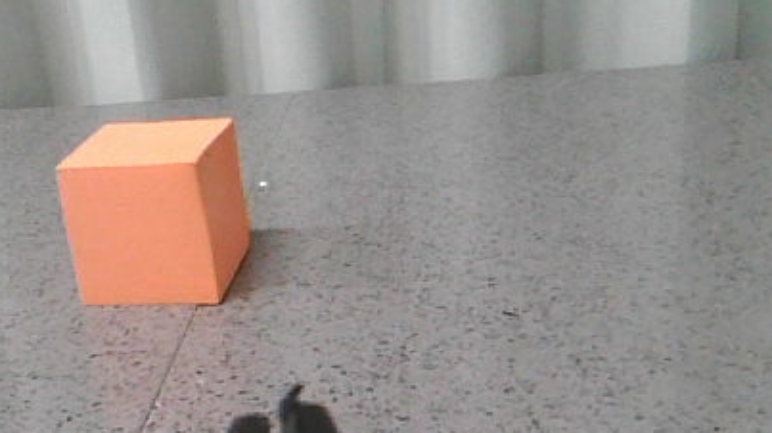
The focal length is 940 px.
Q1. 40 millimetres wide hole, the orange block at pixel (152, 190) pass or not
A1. no

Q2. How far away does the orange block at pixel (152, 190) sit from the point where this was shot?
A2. Somewhere near 376 millimetres.

